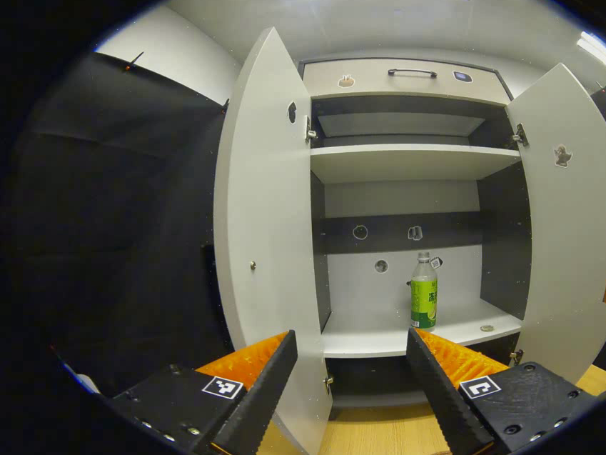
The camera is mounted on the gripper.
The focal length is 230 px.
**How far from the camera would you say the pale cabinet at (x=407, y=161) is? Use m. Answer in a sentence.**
Its depth is about 0.461m.

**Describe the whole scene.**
A pale cabinet with dark inner panels stands with both doors open, and several stickers are stuck on its surfaces. A clear bottle with a green label sits on a shelf, and black gripper fingers with orange parts reach in from the bottom. Dark fabric hangs on the left.

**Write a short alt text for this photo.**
A two-fingered gripper faces an open cabinet with a green-labelled bottle on one of its shelves.

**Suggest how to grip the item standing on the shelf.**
Gently around its sides, keeping it upright.

